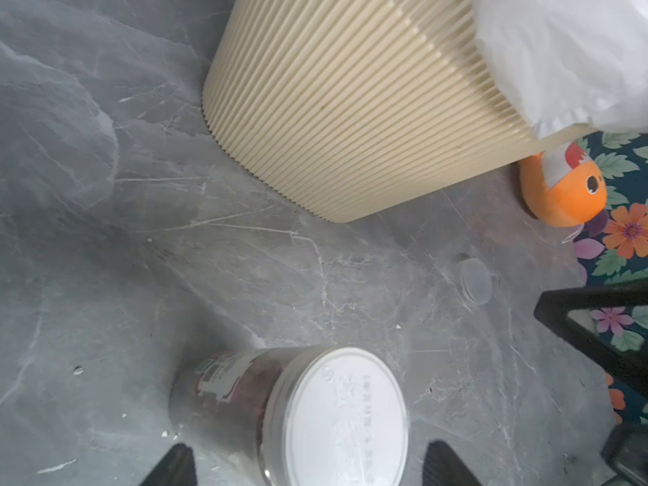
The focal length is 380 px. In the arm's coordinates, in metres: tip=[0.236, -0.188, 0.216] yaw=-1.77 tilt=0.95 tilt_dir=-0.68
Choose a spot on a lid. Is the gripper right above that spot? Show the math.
Lid: pixel (344, 433)
Going straight down, the gripper lands at: (153, 417)
Error right in the picture: about 0.038 m
Error up in the picture: about 0.000 m
Picture right, in the arm's axes = (cos(yaw), sin(yaw)) = (cos(-1.77), sin(-1.77)) = (-0.198, -0.980)
Picture up, in the arm's axes = (-sin(yaw), cos(yaw)) = (0.980, -0.198)
Move = error right * picture right + error up * picture up = 0.038 * (-0.198, -0.980) + 0.000 * (0.980, -0.198) = (-0.008, -0.037) m
New position = tip + move = (0.236, -0.188) + (-0.008, -0.037) = (0.228, -0.225) m
Distance to move = sqrt((-0.008)^2 + (-0.037)^2) = 0.038 m
Lined up (within 0.02 m)? 0.038 >= 0.02, so no
